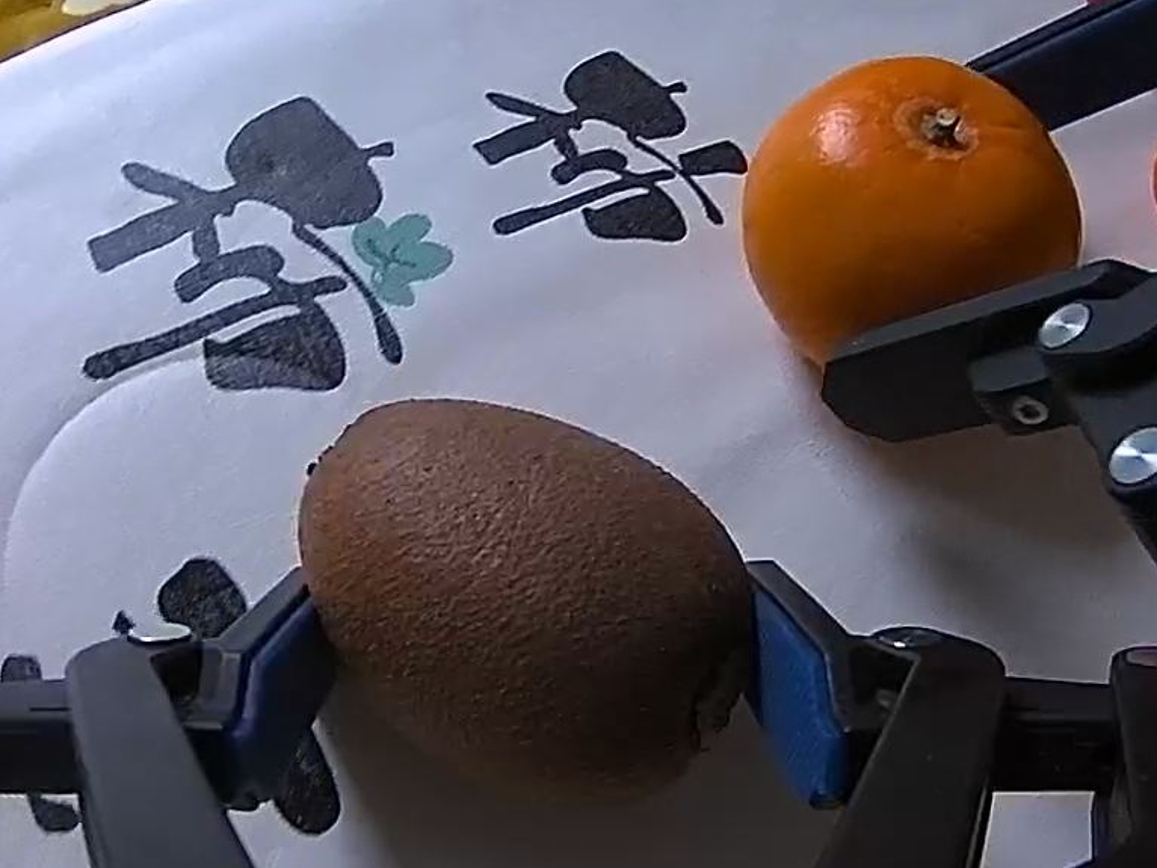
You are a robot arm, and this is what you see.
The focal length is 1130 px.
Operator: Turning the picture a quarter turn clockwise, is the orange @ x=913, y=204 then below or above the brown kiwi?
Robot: below
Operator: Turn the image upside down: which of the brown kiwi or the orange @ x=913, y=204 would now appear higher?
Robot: the brown kiwi
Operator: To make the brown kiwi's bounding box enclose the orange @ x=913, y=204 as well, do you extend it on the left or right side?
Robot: right
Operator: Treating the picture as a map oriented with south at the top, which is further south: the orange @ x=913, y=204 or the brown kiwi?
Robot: the orange
